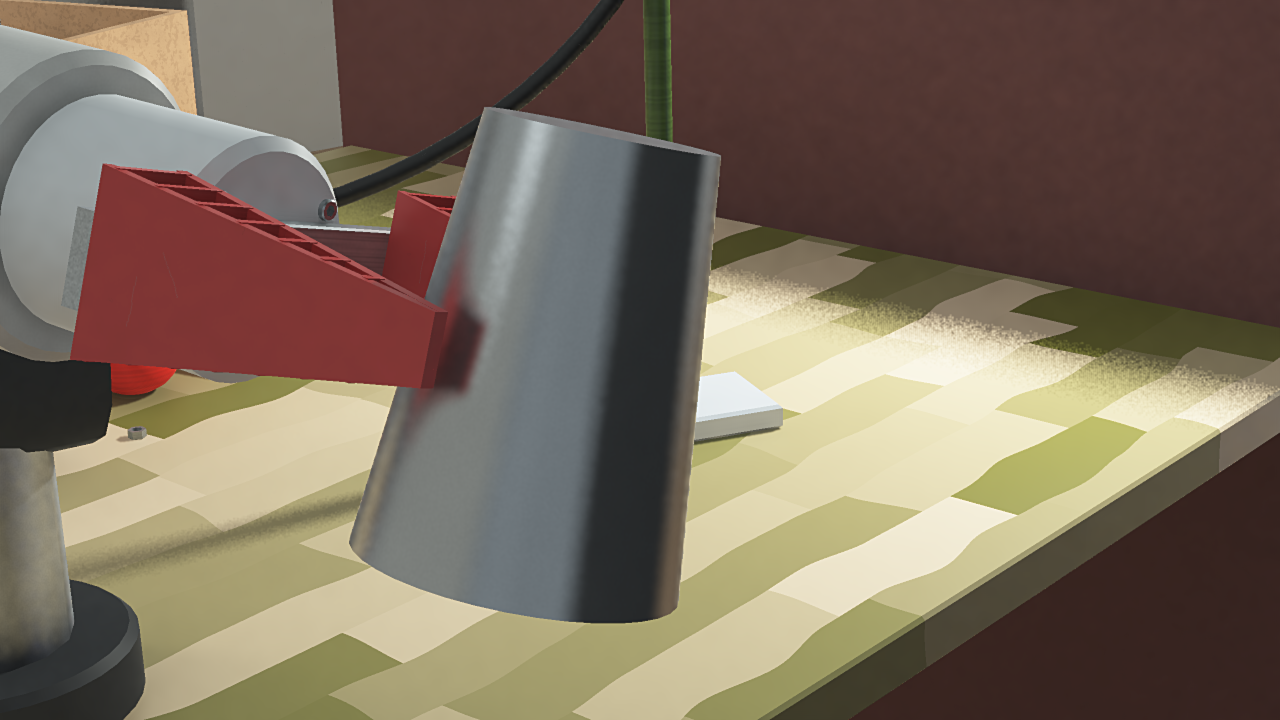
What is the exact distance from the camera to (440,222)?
0.464 metres

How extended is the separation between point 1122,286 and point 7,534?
856 mm

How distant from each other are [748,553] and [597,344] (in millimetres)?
700

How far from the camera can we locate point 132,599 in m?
1.035

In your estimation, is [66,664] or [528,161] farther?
[66,664]

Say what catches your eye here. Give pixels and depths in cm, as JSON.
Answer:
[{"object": "cup", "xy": [554, 380], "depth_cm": 37.9}]

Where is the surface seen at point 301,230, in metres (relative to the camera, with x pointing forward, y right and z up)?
(0.447, -0.073, 0.028)

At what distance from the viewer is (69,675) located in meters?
0.884

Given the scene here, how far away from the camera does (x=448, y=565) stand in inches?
15.04

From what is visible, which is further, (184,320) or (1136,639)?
(1136,639)

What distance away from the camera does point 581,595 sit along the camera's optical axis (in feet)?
1.258

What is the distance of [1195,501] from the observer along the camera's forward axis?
4.824 ft

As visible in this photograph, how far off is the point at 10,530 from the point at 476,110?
1023 millimetres

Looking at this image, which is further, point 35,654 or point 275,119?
point 275,119

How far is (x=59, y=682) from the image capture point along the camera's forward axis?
0.879 metres

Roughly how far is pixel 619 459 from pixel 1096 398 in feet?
3.061

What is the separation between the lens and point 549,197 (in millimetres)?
379

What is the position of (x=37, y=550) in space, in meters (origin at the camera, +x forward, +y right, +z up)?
(0.888, -0.258, -0.082)
